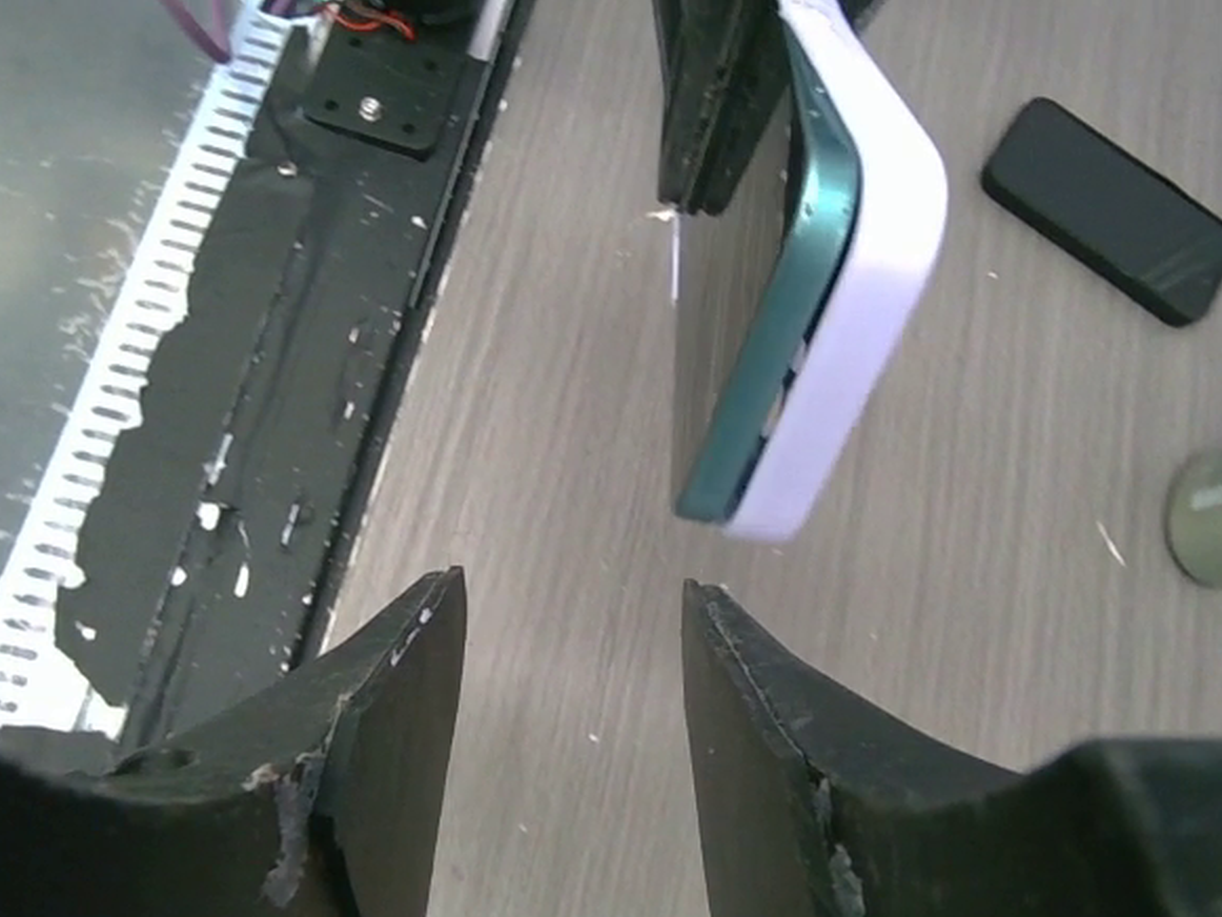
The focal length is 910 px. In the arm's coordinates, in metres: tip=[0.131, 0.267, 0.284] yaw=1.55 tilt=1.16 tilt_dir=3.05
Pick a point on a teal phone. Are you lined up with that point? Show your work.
Teal phone: at (760, 348)
Going straight down, the gripper lands at: (478, 694)
Offset right in the picture ~ 0.024 m
Offset up in the picture ~ 0.035 m
Picture right, in the arm's axes = (cos(yaw), sin(yaw)) = (cos(1.55), sin(1.55)) = (0.021, 1.000)
Picture up, in the arm's axes = (-sin(yaw), cos(yaw)) = (-1.000, 0.021)
Move = offset right * picture right + offset up * picture up = 0.024 * (0.021, 1.000) + 0.035 * (-1.000, 0.021) = (-0.034, 0.025) m
Goal = tip + move = (0.131, 0.267) + (-0.034, 0.025) = (0.097, 0.292) m
Length of the move = sqrt((-0.034)**2 + 0.025**2) = 0.042 m
Lined up (within 0.02 m)? 0.042 >= 0.02, so no
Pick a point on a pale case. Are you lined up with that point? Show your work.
Pale case: at (869, 284)
Going straight down, the gripper lands at: (478, 694)
Offset right in the picture ~ 0.033 m
Offset up in the picture ~ 0.037 m
Picture right, in the arm's axes = (cos(yaw), sin(yaw)) = (cos(1.55), sin(1.55)) = (0.021, 1.000)
Picture up, in the arm's axes = (-sin(yaw), cos(yaw)) = (-1.000, 0.021)
Move = offset right * picture right + offset up * picture up = 0.033 * (0.021, 1.000) + 0.037 * (-1.000, 0.021) = (-0.036, 0.034) m
Goal = tip + move = (0.131, 0.267) + (-0.036, 0.034) = (0.095, 0.301) m
Length of the move = sqrt((-0.036)**2 + 0.034**2) = 0.050 m
Lined up (within 0.02 m)? 0.050 >= 0.02, so no
